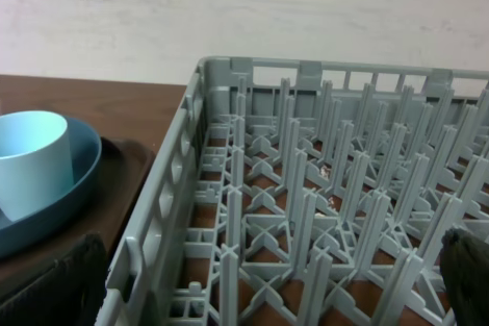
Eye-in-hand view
Scanning this image left to right, as in English, would you reach the grey rack at <481, 173> after or before the centre?
1. before
2. after
Answer: 2.
To centre the light-blue cup in view, should the wrist camera pan left or right?
1. right
2. left
Answer: 2.
Hit the light-blue cup from its left side, as seen in the image: would it move toward the picture's middle?
1. yes
2. no
Answer: 1.
